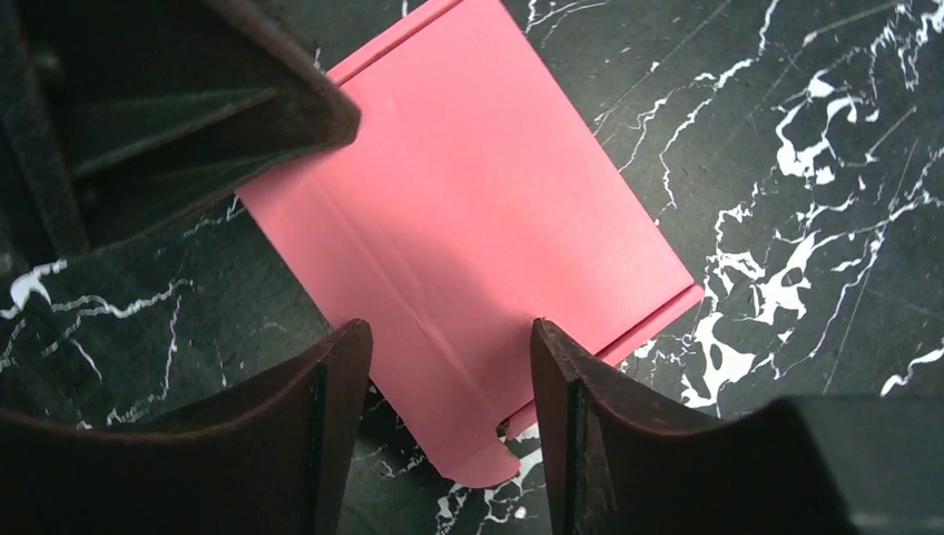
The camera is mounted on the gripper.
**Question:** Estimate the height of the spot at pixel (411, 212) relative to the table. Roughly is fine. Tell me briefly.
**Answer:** It's 0.02 m up.

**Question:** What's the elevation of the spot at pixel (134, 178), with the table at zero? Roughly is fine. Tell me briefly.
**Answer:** Its height is 0.07 m.

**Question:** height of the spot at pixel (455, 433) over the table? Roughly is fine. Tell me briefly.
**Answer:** It's 0.03 m up.

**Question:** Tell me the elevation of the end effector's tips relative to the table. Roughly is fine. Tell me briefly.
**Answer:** I'd estimate 0.03 m.

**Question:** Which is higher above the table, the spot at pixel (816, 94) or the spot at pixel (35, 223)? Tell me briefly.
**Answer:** It's the spot at pixel (35, 223).

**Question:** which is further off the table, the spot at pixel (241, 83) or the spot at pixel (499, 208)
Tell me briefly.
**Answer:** The spot at pixel (241, 83) is higher.

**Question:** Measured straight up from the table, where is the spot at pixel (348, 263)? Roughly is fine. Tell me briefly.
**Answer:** It's 0.02 m up.

